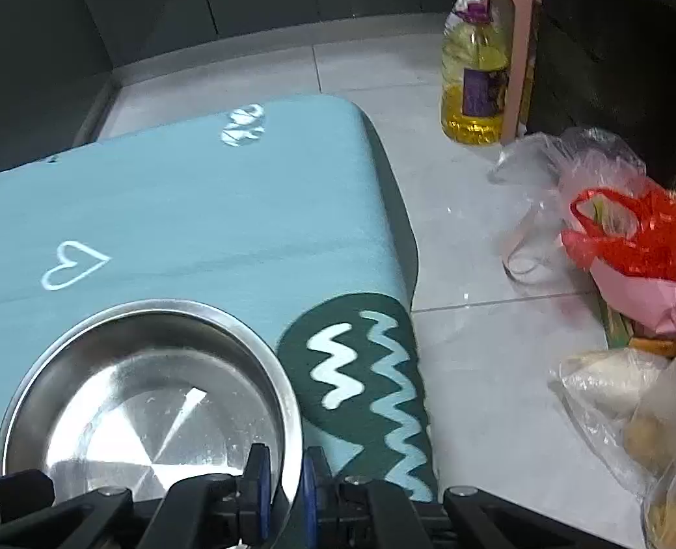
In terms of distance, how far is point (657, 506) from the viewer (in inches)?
21.07

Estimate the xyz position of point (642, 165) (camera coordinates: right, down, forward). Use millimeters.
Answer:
(521, -202, 696)

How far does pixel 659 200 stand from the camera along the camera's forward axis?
64.1 cm

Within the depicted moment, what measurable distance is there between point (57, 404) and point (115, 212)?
0.579ft

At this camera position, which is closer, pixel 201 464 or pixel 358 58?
pixel 201 464

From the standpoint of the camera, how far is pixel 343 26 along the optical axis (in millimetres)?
1517

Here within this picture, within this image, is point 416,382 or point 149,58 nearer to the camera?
point 416,382

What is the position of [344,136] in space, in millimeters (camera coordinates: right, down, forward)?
(6, -97, 330)

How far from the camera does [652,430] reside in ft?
1.884

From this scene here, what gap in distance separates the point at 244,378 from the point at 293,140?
210 millimetres

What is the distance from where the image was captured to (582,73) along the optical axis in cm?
77.8

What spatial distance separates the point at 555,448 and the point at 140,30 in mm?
1675

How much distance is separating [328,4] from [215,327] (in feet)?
5.186

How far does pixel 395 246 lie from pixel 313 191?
0.061 m

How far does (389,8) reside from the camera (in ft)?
4.814

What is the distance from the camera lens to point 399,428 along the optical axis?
0.195 m

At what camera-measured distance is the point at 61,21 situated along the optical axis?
112.9 centimetres

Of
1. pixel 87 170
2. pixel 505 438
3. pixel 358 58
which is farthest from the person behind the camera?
pixel 358 58

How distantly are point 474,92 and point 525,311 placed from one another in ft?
1.720

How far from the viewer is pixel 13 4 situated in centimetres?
87.8

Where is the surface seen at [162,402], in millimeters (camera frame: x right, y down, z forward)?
(-66, 48, 170)

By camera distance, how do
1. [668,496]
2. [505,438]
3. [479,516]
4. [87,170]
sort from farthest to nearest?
[505,438] → [668,496] → [87,170] → [479,516]
